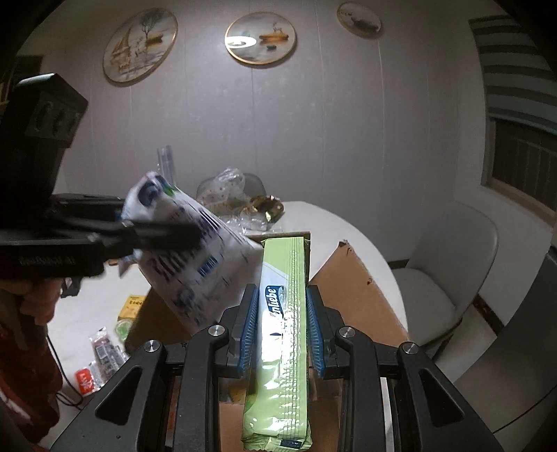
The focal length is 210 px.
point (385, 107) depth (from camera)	105.0 cm
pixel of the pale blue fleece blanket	not visible
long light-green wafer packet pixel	(283, 312)
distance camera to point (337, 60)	90.8 cm
